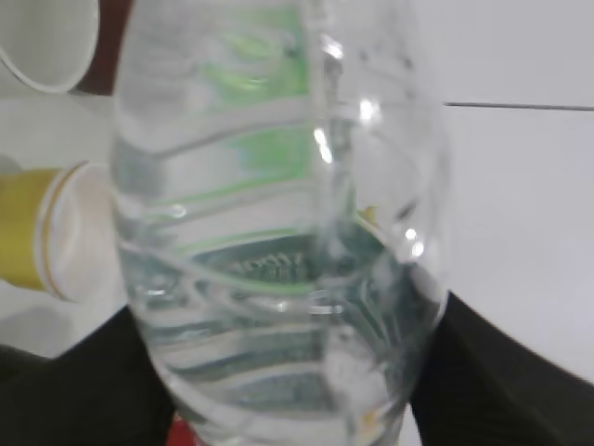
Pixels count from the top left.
point x=40, y=144 / point x=529, y=24 distance (m): 0.501
depth reading for point x=113, y=31 (m): 0.288
range to point x=529, y=24 (m): 0.510
nearer to lens (point x=536, y=42 / point x=468, y=383): point x=468, y=383
Distance (point x=468, y=383, point x=473, y=76) (m): 0.498
